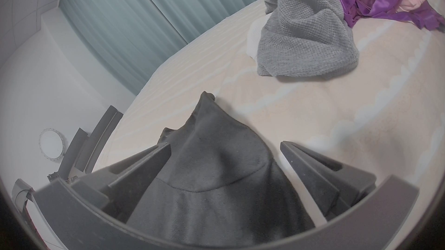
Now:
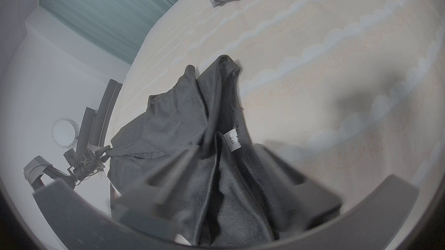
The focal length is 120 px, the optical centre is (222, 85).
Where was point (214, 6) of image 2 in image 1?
[264, 76]
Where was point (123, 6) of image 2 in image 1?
[137, 35]
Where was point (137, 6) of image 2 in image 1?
[151, 38]
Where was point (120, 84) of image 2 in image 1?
[121, 113]
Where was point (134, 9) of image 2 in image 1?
[148, 41]
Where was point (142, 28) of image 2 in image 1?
[153, 61]
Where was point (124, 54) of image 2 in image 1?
[130, 83]
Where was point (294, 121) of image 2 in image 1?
out of view
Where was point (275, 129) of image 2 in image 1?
out of view
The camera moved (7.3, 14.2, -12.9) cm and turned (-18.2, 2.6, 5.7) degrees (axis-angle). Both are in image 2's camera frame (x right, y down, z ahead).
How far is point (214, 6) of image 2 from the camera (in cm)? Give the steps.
In image 1: (264, 76)
Lens distortion: too large to triangulate
Estimated depth ≈ 29.3 cm
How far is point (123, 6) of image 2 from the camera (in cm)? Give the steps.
In image 1: (137, 35)
Lens distortion: too large to triangulate
Estimated depth ≈ 110.3 cm
